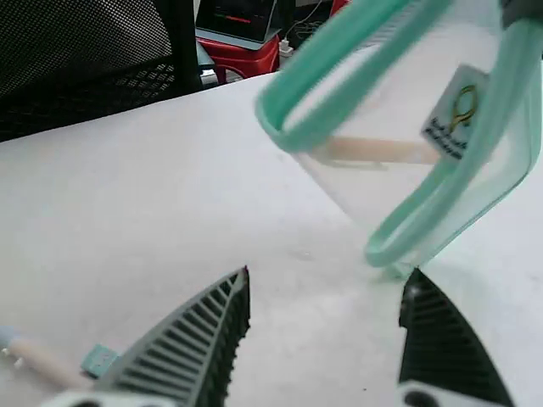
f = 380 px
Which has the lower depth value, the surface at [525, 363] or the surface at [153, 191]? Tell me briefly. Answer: The surface at [525, 363], it seems.
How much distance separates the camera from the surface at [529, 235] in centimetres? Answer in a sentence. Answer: The surface at [529, 235] sits about 32.1 centimeters away.
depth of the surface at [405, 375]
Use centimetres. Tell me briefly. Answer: 8.9 centimeters from the camera.
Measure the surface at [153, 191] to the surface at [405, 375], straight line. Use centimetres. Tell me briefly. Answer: approx 28.8 centimeters
